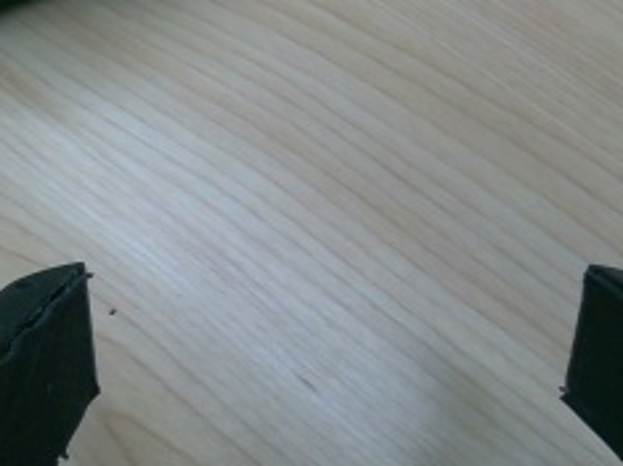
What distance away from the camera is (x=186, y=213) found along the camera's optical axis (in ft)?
0.458

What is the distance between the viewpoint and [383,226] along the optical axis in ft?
0.466

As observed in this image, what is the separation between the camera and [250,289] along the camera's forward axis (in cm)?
13.3

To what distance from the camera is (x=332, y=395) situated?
124 millimetres

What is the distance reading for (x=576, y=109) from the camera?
161mm

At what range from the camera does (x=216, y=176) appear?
14.5cm

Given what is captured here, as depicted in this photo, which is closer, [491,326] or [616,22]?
[491,326]

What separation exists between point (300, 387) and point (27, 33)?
0.125 m

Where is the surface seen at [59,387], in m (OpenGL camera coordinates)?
(-0.036, -0.022, -0.078)

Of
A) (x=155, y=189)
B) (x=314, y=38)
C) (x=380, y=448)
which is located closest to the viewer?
(x=380, y=448)

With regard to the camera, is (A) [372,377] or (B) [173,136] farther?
(B) [173,136]

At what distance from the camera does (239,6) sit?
169 millimetres

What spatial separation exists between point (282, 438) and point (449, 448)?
0.035 meters

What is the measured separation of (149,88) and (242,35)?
0.102 ft

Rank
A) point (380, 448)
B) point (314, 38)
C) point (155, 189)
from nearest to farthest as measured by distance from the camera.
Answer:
1. point (380, 448)
2. point (155, 189)
3. point (314, 38)

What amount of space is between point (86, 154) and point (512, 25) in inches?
4.96

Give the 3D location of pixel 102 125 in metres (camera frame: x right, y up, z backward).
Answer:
(-0.055, 0.028, -0.149)

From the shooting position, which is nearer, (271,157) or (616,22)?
(271,157)

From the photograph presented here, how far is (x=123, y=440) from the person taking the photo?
0.383ft

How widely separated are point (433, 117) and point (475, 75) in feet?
0.065

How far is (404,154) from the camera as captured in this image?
0.151m

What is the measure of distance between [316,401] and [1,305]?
7.0 centimetres

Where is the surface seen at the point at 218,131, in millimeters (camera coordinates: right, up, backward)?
(-24, 27, -150)
